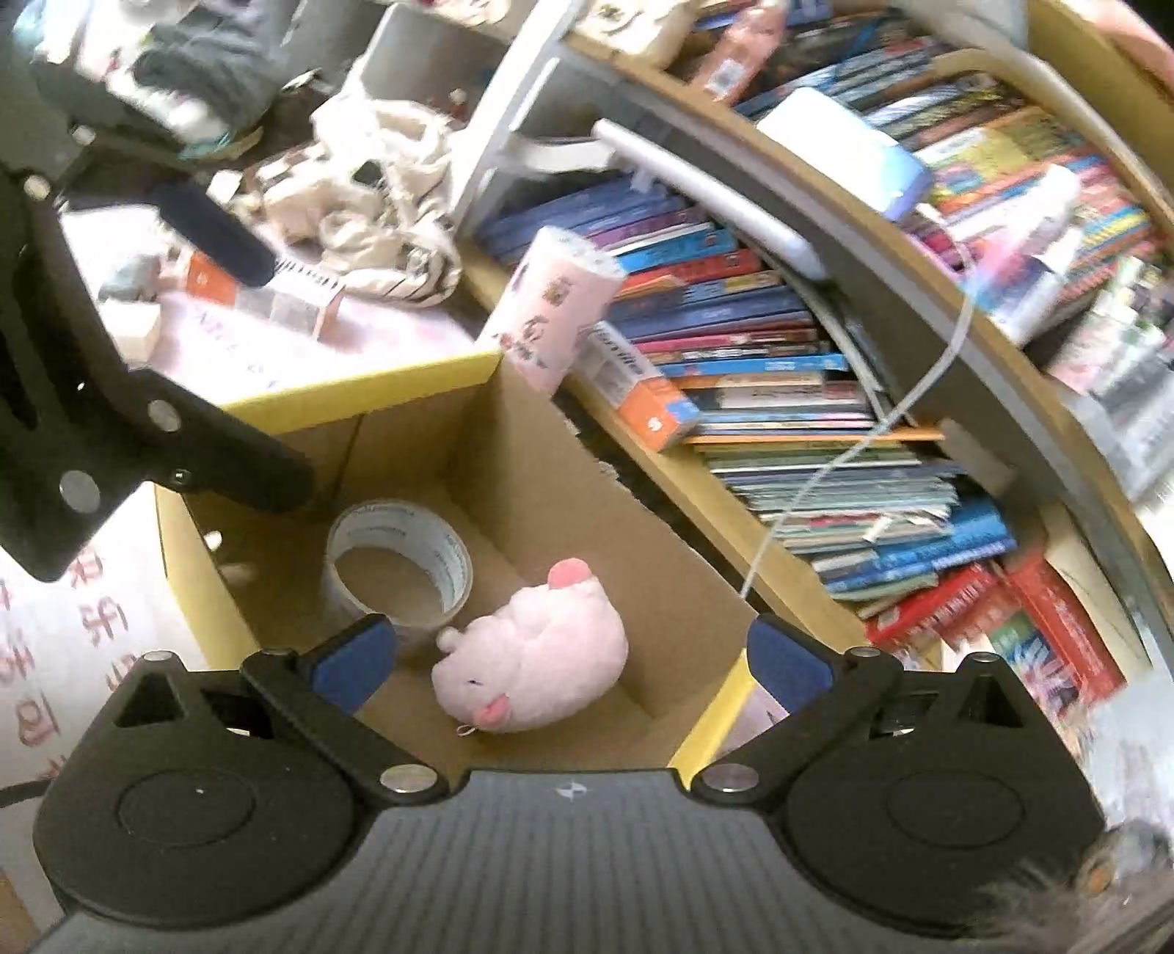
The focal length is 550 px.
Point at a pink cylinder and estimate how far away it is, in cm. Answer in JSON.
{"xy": [564, 282], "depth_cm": 40.3}
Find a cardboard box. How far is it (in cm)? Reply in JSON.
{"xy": [462, 439], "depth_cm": 36.6}
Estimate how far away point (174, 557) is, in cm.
20.2
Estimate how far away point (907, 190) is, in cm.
33.5
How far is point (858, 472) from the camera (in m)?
0.453
